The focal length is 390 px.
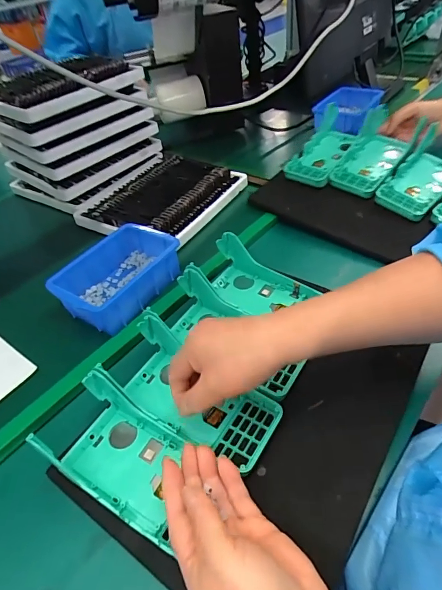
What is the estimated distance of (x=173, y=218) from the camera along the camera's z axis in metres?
0.578

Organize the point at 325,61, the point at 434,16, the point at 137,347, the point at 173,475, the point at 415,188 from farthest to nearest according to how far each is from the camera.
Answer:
the point at 434,16 → the point at 325,61 → the point at 415,188 → the point at 137,347 → the point at 173,475

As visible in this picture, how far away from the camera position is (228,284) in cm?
49.8

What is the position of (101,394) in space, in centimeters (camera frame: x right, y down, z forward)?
(-11.6, 9.7, 37.7)

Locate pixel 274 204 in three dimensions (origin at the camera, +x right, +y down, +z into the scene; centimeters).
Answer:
(8.3, -14.0, 60.2)

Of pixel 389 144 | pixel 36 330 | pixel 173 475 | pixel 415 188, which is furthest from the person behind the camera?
pixel 389 144

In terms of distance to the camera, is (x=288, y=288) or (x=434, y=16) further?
(x=434, y=16)

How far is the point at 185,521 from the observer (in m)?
0.269

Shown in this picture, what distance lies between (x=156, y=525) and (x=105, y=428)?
0.346 ft

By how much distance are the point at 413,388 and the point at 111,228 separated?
18.07 inches

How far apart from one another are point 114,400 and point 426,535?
0.275 metres

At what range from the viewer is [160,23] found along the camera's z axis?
68.3 centimetres

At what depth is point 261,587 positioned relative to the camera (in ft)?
0.710

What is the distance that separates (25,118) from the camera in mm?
557

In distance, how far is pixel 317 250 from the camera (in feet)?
1.801

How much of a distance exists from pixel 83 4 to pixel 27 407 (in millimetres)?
1199

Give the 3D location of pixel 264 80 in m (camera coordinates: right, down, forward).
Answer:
(0.113, -0.560, 1.008)

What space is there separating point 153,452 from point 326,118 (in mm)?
686

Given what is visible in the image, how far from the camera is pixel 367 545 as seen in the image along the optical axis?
0.325 metres

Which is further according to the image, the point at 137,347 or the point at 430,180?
the point at 430,180

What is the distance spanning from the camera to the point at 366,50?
0.839 m

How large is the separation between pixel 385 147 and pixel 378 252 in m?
0.245

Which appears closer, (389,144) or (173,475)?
(173,475)
